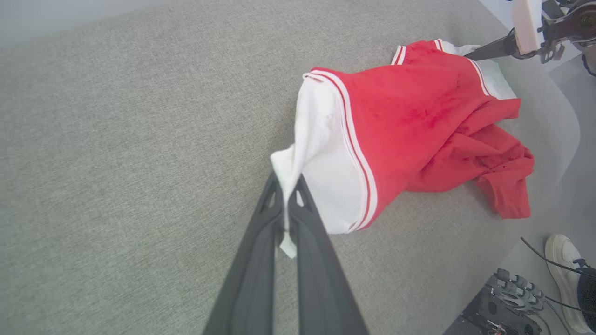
Estimate how far from the lens the surface at (199, 49) is. A rough figure will do. Answer: Roughly 26 cm.
distance from camera to the surface at (83, 315)? A rough figure will do. Answer: Roughly 15 cm.
I want to know how far the surface at (415, 110) is from the camera. A rough figure will do. Answer: Roughly 24 cm.
Please give distance of the surface at (83, 315) from the surface at (343, 67). A rough figure will do. Answer: Roughly 34 cm.
i need the depth for the surface at (343, 67)
A rough figure will do. Answer: Roughly 29 cm.
depth from camera for the surface at (97, 67)
A rough figure will do. Answer: Roughly 23 cm.
So how far away from us is the surface at (444, 111) in this picture? A rough figure will do. Answer: Roughly 26 cm.
Looking at this photo, what's the depth of the surface at (481, 203)? A rough figure will do. Answer: Roughly 28 cm.
